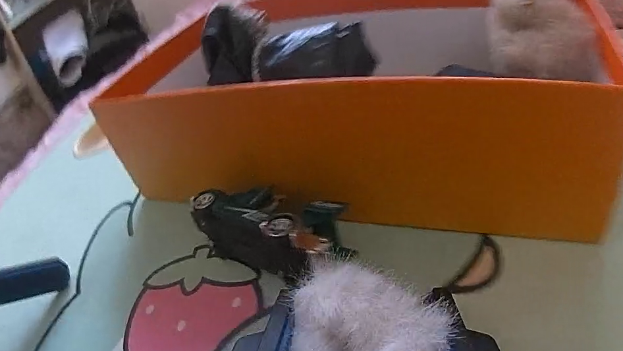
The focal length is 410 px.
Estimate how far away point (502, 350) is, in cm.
11.7
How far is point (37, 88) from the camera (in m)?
1.391
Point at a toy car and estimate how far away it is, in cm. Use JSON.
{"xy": [247, 227], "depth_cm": 14.5}
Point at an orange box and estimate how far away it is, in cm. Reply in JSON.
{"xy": [500, 156], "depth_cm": 12.1}
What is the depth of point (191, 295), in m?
0.156
